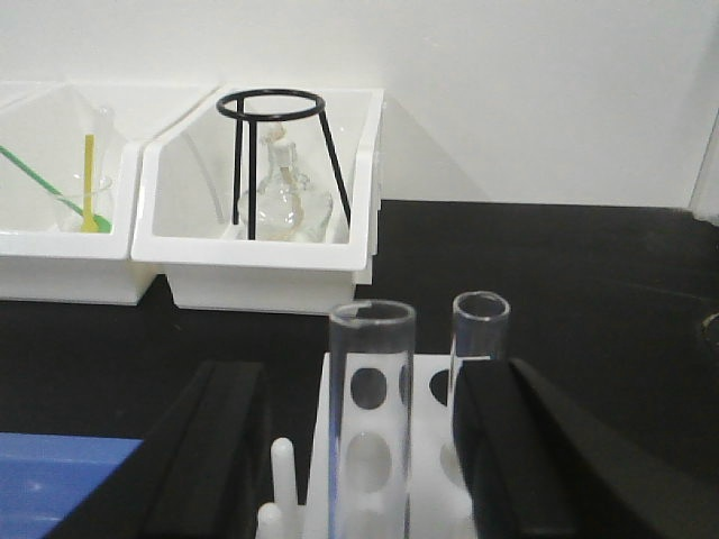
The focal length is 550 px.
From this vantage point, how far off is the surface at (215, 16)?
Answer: 20.2 in
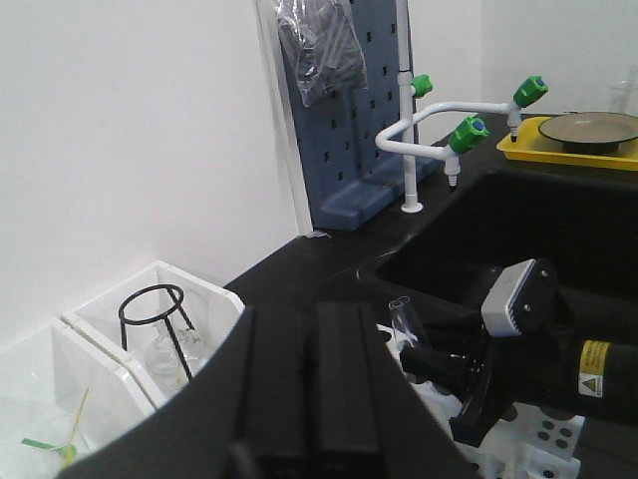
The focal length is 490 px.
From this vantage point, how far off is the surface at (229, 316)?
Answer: 25.7 in
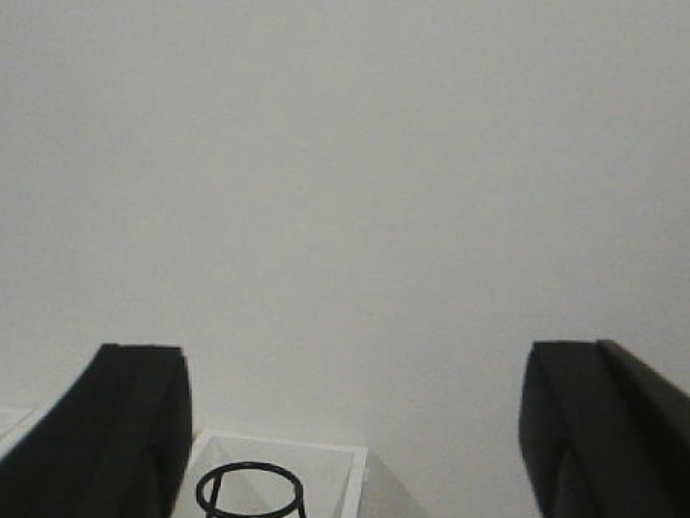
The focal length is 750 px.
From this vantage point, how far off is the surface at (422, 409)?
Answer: 27.6 in
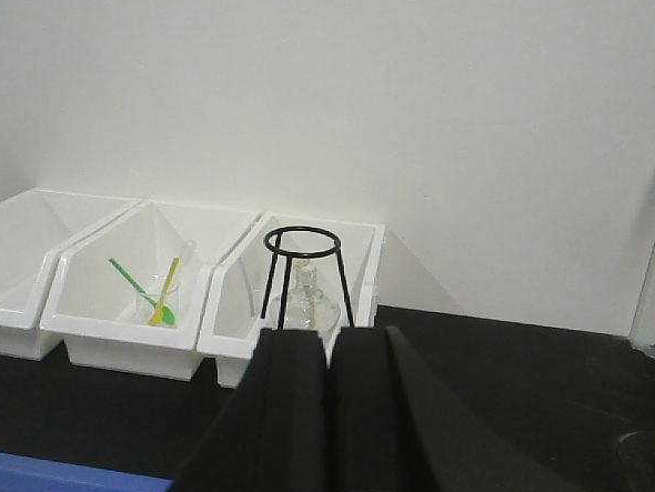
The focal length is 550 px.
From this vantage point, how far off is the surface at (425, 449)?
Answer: 2.9 in
